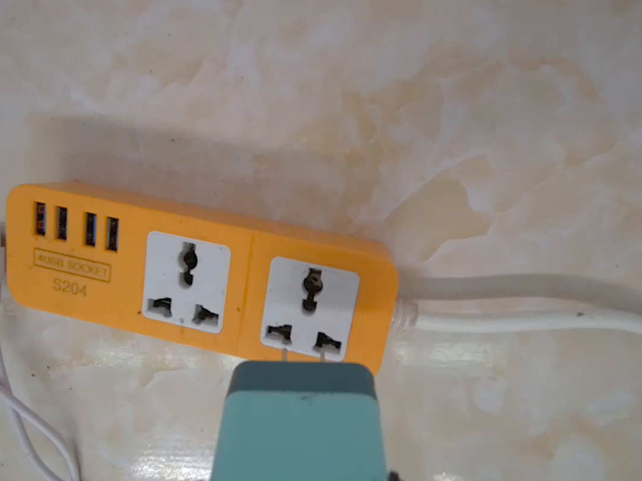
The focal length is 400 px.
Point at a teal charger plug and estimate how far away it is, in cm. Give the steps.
Position in the image: (299, 477)
Endpoints: (211, 474), (388, 476)
Span in the image = √((388 - 211)² + (476 - 474)²) = 177 px
Actual span ≈ 3.8 cm
Distance from the camera = focal length · actual span / span in the image = 400 · 3.8 / 177 = 8.6 cm
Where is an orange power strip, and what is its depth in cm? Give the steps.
Position in the image: (251, 288)
Endpoints: (8, 239), (392, 316)
Span in the image = √((392 - 8)² + (316 - 239)²) = 392 px
Actual span ≈ 15.4 cm
Distance from the camera = focal length · actual span / span in the image = 400 · 15.4 / 392 = 15.7 cm
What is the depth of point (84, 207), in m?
0.155
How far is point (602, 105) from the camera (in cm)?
15.3
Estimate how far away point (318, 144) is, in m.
0.168
